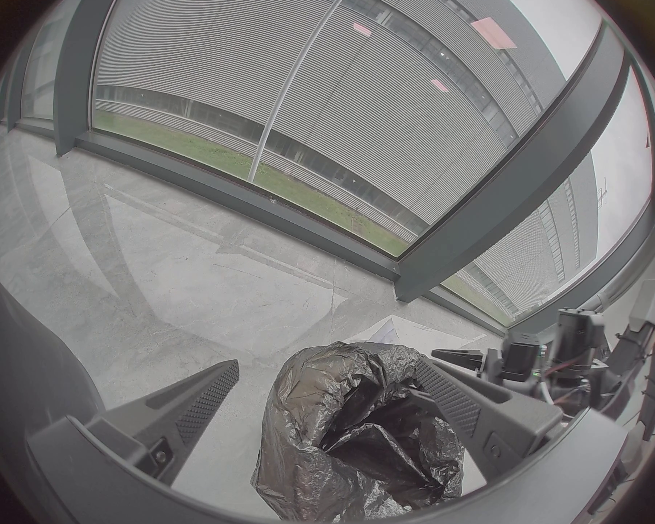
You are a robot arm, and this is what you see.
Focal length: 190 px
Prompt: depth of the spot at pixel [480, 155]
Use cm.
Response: 40.6 centimetres.

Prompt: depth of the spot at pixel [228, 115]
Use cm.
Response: 38.2 centimetres.

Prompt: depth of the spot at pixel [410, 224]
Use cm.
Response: 60.1 centimetres.

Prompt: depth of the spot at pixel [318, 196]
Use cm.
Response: 55.4 centimetres.

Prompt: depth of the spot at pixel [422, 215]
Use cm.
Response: 57.6 centimetres.

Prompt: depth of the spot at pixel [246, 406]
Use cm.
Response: 25.4 centimetres.

